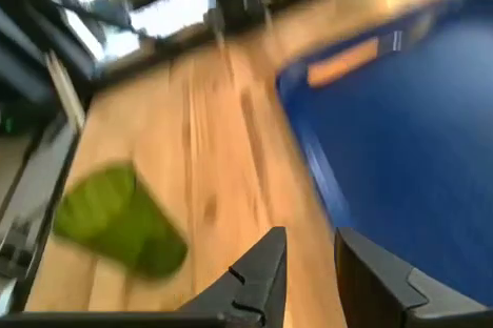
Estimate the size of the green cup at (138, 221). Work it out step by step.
True size: about 12.9 cm
Edge pixels: (72, 188), (187, 245)
Size in pixels = sqrt((187 - 72)^2 + (245 - 188)^2) = 128 px
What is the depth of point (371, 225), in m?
0.329
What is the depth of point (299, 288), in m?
0.314
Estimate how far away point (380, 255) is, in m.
0.082
